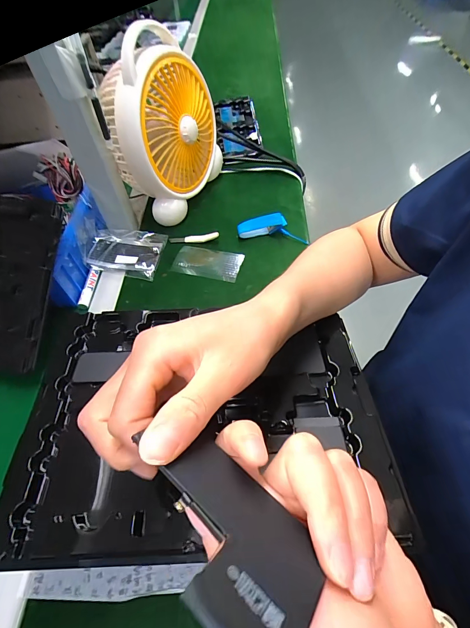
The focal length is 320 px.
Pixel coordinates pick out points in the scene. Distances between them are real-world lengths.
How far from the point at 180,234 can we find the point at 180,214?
0.04m

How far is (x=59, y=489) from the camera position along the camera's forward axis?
0.25 meters

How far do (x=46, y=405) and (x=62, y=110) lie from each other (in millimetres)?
351

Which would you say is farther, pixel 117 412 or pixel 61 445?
pixel 61 445

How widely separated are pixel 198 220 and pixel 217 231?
50mm

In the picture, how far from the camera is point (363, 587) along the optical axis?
0.13m

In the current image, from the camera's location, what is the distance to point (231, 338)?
7.10 inches

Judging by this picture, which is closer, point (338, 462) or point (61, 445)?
point (338, 462)

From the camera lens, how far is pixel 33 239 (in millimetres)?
396

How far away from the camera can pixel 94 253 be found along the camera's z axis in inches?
19.86

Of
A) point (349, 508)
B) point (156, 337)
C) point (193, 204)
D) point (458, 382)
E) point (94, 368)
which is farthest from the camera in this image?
point (193, 204)

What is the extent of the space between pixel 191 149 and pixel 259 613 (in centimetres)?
56.4

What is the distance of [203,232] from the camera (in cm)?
53.9

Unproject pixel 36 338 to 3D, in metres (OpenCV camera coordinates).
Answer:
(-0.245, 0.031, 0.392)

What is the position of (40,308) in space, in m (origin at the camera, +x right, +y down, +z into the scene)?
(-0.239, -0.007, 0.391)

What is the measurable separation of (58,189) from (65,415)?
392mm

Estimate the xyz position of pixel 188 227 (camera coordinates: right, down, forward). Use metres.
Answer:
(-0.081, -0.149, 0.551)

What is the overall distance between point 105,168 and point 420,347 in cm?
46.9

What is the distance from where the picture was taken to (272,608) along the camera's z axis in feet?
0.35

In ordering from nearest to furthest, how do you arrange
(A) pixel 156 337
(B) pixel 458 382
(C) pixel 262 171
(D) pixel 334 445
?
(A) pixel 156 337, (B) pixel 458 382, (D) pixel 334 445, (C) pixel 262 171

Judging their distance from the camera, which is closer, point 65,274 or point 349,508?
point 349,508

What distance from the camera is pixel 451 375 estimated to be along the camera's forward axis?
0.744 feet

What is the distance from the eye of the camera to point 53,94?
374 mm
